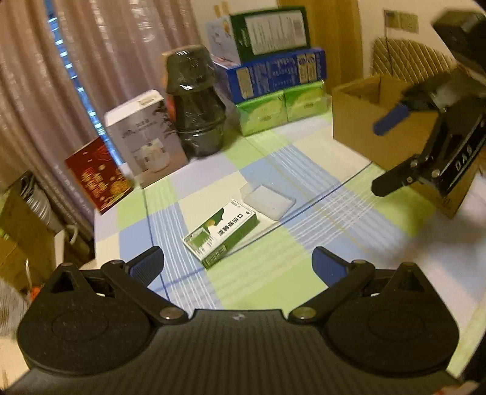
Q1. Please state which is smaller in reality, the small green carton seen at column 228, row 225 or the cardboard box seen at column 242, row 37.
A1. small green carton

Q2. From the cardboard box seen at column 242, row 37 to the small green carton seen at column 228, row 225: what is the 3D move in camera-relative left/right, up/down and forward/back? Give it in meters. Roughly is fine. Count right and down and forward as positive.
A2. (-0.02, 0.39, -0.07)

